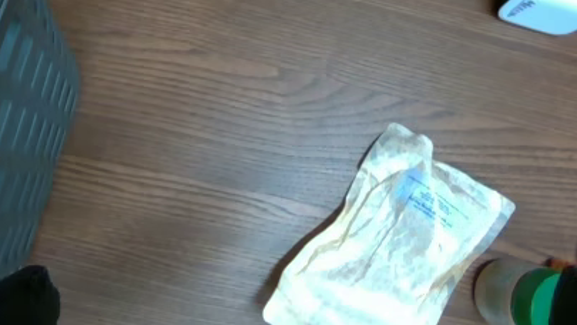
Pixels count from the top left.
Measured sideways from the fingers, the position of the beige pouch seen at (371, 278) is 8.0 centimetres right.
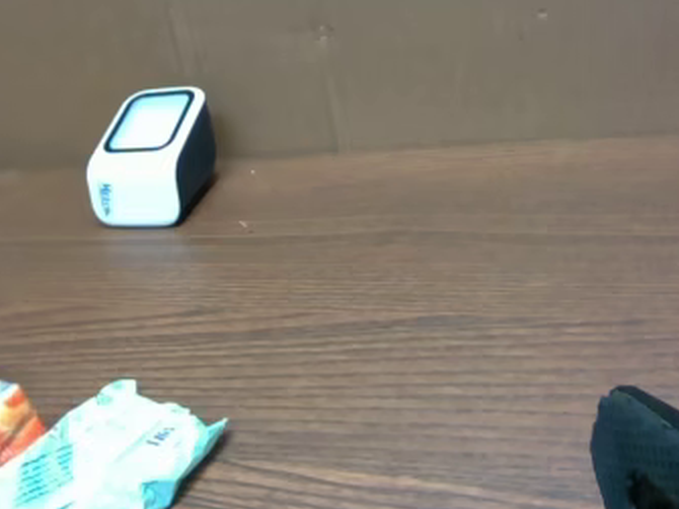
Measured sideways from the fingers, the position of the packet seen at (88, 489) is 8.9 centimetres left.
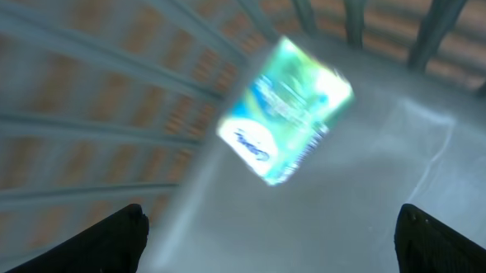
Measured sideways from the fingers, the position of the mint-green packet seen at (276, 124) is 1.1 centimetres right.
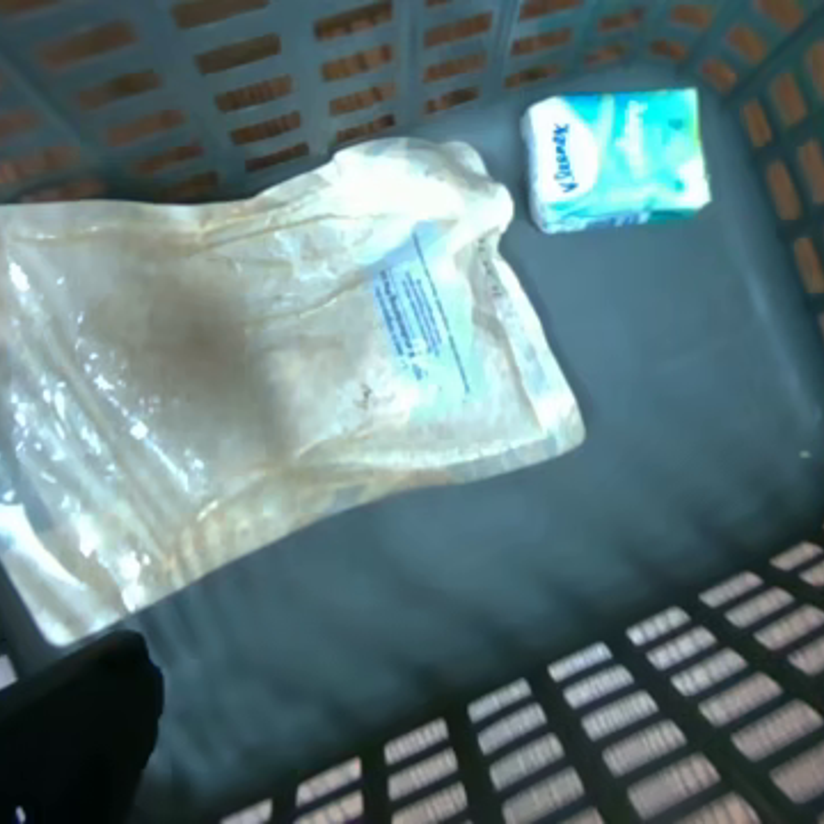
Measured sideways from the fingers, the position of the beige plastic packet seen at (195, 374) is 12.0 centimetres left.
